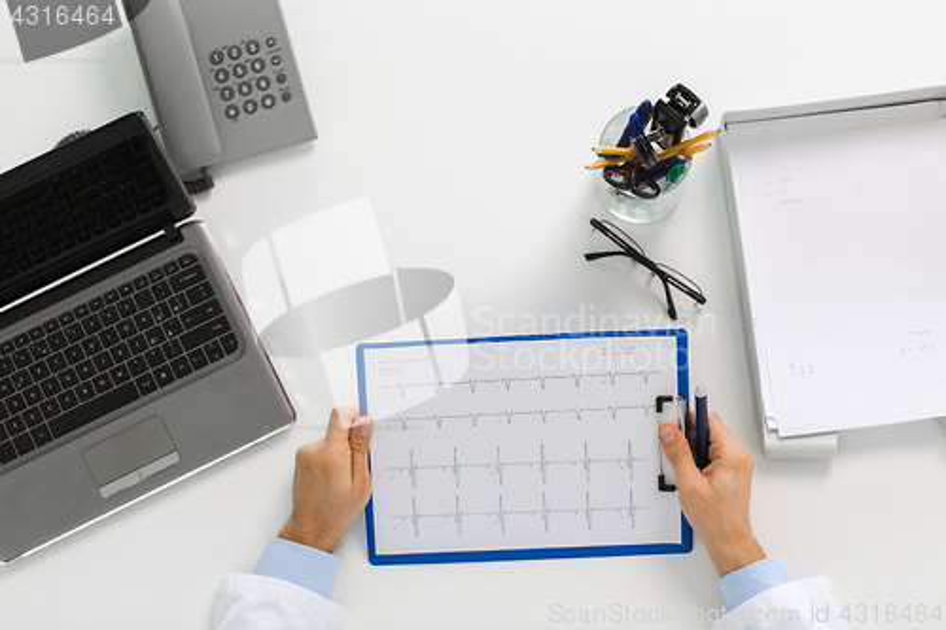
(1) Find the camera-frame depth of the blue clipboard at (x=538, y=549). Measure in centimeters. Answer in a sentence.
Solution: In this image, the depth of the blue clipboard at (x=538, y=549) is roughly 74.6 cm.
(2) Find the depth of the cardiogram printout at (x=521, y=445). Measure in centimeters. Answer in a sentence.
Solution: In this image, the depth of the cardiogram printout at (x=521, y=445) is roughly 74.6 cm.
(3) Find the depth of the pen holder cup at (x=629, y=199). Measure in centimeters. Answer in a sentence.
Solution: In this image, the depth of the pen holder cup at (x=629, y=199) is roughly 71.9 cm.
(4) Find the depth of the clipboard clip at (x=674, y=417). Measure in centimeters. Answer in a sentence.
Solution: In this image, the depth of the clipboard clip at (x=674, y=417) is roughly 73.8 cm.
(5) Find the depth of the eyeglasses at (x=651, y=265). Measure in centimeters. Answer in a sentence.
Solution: In this image, the depth of the eyeglasses at (x=651, y=265) is roughly 73.1 cm.
